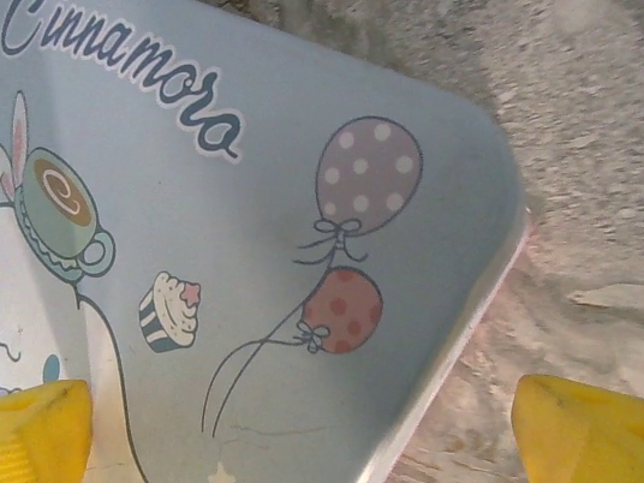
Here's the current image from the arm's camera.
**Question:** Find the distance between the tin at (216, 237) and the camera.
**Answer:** Looks like 3.3in.

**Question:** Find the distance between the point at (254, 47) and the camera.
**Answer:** Looks like 3.4in.

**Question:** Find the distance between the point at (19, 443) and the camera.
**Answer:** Looks like 2.8in.

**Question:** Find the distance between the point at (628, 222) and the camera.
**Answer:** Looks like 4.6in.

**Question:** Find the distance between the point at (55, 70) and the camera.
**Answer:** Looks like 4.1in.

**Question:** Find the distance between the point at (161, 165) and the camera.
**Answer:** Looks like 3.6in.

